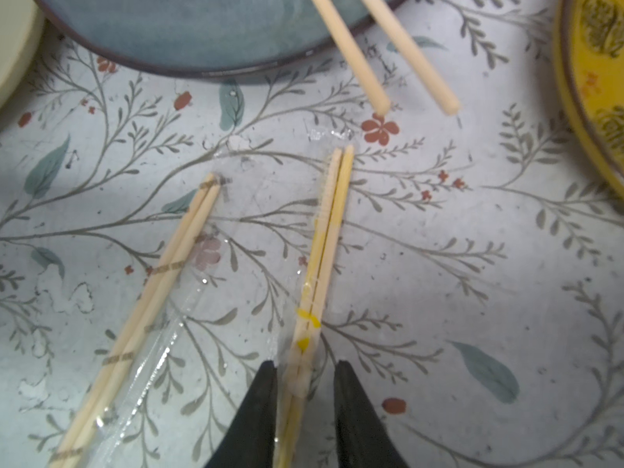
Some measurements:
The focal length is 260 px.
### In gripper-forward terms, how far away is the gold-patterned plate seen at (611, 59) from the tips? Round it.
around 2 inches

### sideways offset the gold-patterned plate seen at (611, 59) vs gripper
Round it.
right 5 inches

